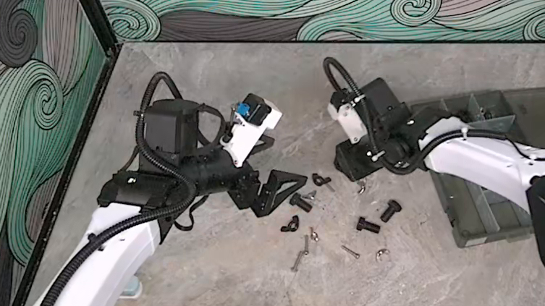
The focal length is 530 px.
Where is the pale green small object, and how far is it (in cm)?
(131, 291), 84.1 cm
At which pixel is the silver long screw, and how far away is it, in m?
(307, 238), 0.929 m
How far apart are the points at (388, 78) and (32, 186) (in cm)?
73.5
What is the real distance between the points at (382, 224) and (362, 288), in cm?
11.9
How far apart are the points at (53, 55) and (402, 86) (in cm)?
71.3
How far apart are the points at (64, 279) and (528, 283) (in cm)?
71.5
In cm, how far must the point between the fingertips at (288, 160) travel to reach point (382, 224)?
25.8
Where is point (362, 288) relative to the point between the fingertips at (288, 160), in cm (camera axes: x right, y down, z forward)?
11.6, 22.3, 8.5
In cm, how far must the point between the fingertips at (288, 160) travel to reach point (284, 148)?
26.7
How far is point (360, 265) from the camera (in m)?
0.899
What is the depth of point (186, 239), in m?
0.929
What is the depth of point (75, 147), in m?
1.110
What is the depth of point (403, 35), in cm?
127.9
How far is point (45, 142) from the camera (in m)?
1.015
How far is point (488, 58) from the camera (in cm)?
121.4
